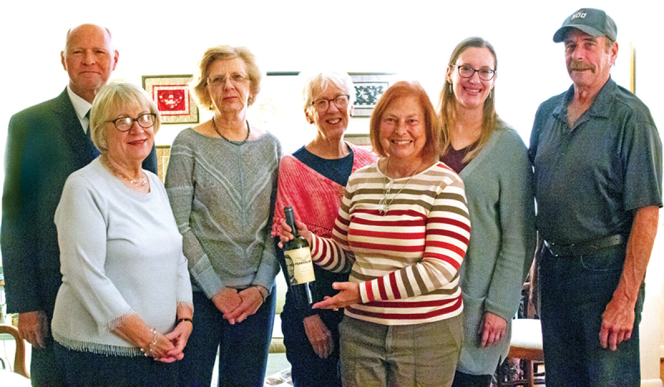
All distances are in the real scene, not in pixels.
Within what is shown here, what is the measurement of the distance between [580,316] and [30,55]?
14.2 feet

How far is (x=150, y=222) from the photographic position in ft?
4.77

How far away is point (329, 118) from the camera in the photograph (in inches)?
67.6

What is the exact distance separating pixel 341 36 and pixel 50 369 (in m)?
3.21

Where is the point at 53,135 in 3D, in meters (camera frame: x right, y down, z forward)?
(-0.92, -0.19, 1.65)

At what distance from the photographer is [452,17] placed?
12.9 feet

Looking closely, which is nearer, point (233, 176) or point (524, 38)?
point (233, 176)

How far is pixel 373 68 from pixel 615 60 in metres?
2.70

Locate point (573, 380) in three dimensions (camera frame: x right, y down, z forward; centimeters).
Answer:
(82, 63, 170)

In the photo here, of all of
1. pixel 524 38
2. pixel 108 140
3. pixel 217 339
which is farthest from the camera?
pixel 524 38

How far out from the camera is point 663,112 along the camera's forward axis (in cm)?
351

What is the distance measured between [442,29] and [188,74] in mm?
2133

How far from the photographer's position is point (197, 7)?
385 cm

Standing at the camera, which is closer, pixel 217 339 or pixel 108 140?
pixel 108 140

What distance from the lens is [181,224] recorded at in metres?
1.65

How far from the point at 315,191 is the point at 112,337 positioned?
750 mm

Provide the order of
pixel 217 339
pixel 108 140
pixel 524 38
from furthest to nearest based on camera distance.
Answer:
pixel 524 38
pixel 217 339
pixel 108 140

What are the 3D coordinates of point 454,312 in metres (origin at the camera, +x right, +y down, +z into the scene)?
(0.35, 0.34, 1.43)

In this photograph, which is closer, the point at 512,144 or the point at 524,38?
the point at 512,144

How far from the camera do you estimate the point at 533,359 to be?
112 inches

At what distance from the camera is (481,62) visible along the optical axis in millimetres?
1606

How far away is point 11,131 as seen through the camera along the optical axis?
5.39 feet

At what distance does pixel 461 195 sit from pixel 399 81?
1.23 ft
